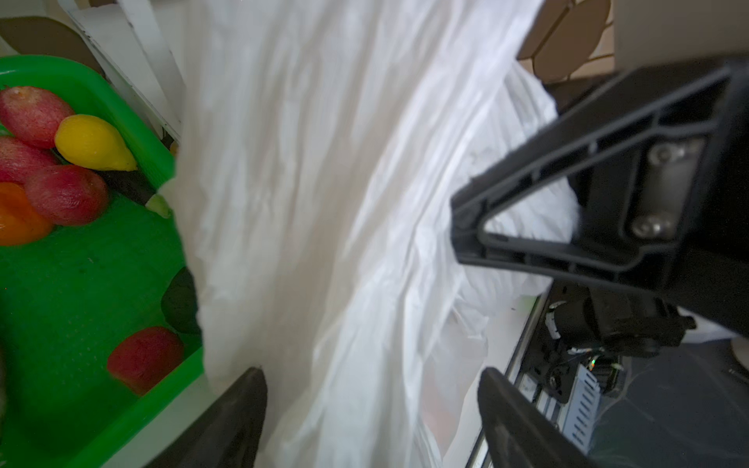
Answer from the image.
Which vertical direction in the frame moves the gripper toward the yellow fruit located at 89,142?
up
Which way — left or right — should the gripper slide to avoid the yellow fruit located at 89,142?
right
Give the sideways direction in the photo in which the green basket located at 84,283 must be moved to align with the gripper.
right
